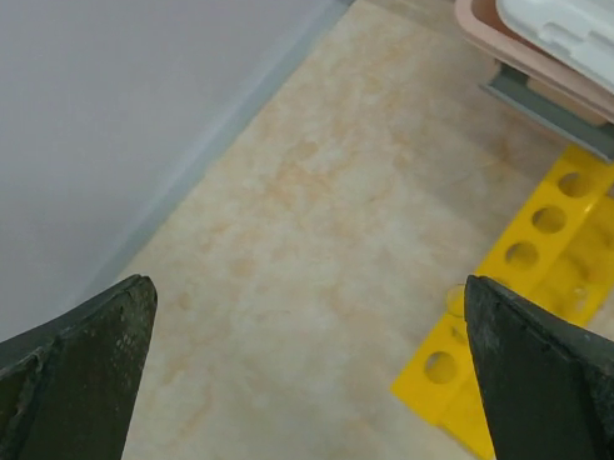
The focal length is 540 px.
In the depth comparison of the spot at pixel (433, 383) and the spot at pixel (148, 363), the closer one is the spot at pixel (433, 383).
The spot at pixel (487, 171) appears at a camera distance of 49.6 centimeters.
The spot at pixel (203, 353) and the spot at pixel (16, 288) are 21.2 centimeters apart.
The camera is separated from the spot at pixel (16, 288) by 56.3 centimeters.
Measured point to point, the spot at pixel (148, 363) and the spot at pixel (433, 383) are 31.2 centimeters apart.
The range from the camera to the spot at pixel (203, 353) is 53.7 centimeters.
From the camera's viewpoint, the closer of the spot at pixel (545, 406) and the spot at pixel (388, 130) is the spot at pixel (545, 406).
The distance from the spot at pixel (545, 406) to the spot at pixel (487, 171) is 42.4 centimeters.
